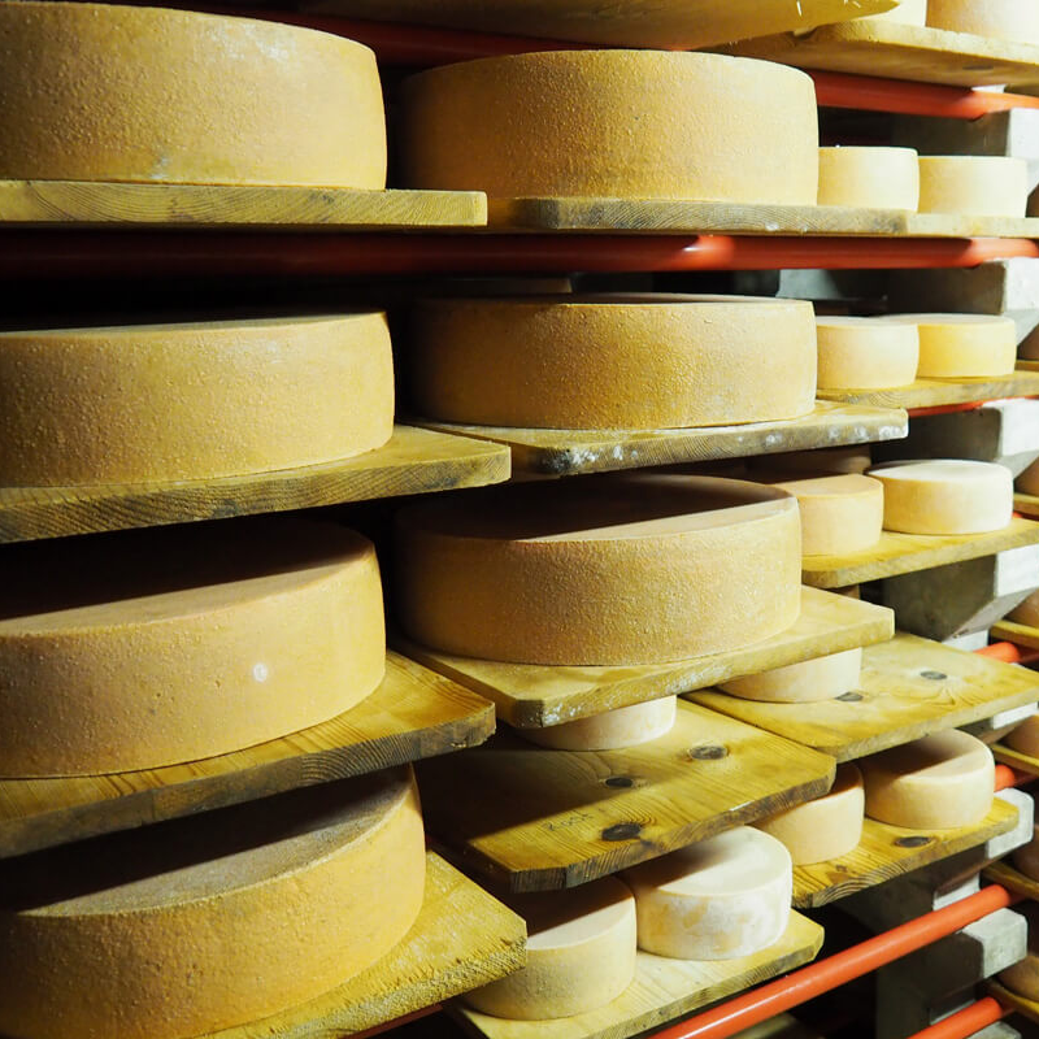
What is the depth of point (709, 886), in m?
1.915
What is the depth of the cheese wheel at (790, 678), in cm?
224.4
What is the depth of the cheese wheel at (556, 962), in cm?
178.3
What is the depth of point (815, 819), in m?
2.211
